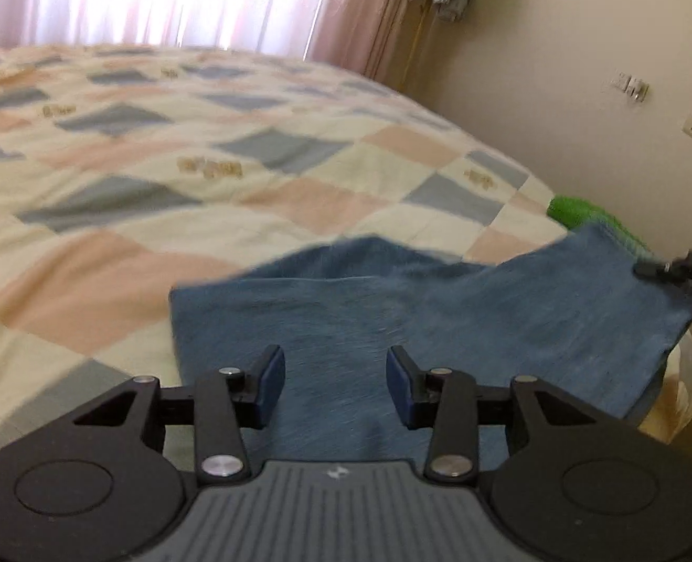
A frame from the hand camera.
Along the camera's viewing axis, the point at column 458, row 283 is 31 cm out.
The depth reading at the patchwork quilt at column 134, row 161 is 39 cm.
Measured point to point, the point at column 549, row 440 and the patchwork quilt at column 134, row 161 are 46 cm apart.
